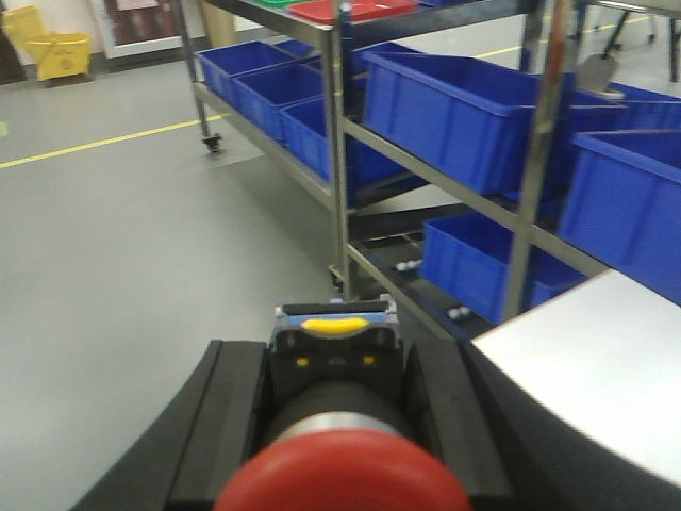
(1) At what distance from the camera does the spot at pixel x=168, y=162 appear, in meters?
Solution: Approximately 2.834 meters.
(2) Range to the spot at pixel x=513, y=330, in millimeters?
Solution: About 634 millimeters.
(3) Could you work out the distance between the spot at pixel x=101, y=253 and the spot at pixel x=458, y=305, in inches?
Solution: It comes to 56.7 inches.
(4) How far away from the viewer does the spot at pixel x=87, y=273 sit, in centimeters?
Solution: Estimated at 203.2 centimeters.
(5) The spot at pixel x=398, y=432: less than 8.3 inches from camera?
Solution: Yes.
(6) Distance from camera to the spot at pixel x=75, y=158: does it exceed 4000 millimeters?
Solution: No.
